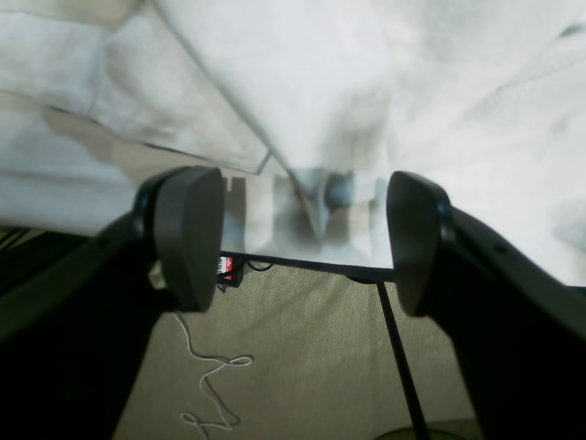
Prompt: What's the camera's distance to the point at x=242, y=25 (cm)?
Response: Approximately 12.5 cm.

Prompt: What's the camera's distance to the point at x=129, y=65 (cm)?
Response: Approximately 12.9 cm.

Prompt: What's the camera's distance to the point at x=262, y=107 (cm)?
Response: Approximately 13.3 cm.

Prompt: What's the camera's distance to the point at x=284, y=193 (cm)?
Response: Approximately 15.6 cm.

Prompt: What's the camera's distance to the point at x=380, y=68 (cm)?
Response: Approximately 13.1 cm.

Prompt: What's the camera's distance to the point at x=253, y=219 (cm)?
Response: Approximately 16.0 cm.

